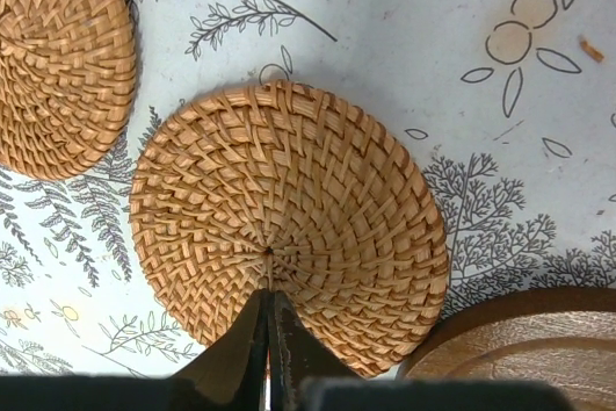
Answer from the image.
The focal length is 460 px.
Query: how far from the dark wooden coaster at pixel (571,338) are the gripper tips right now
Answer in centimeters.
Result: 8.5 centimeters
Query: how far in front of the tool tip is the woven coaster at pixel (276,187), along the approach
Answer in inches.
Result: 0.6 inches
